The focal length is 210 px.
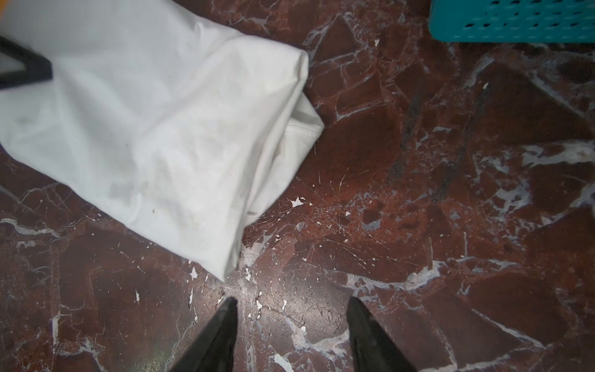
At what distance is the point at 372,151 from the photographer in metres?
0.203

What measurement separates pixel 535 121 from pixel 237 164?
0.851 feet

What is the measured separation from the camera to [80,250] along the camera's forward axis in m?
0.273

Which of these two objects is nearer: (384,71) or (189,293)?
(384,71)

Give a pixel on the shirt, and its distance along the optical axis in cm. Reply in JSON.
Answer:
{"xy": [145, 122], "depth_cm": 21.1}

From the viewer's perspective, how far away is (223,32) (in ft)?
0.670

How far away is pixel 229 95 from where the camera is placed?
0.641 ft

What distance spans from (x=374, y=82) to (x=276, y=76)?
9.5 cm

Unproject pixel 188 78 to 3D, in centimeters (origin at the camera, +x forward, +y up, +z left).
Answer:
(20.6, 10.0, 10.0)

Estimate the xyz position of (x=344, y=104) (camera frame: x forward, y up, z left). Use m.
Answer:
(0.209, 0.077, -0.054)

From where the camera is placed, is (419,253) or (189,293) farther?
(189,293)

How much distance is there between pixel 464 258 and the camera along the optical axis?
0.187 metres

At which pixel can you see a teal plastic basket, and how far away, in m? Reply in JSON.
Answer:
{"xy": [515, 19], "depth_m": 0.146}

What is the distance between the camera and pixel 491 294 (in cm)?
18.2

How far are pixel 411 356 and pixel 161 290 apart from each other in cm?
27.2

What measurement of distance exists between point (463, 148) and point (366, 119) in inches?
3.45

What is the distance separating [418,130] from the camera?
0.195m

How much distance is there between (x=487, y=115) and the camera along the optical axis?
185 mm

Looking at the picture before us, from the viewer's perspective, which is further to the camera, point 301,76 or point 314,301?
point 314,301
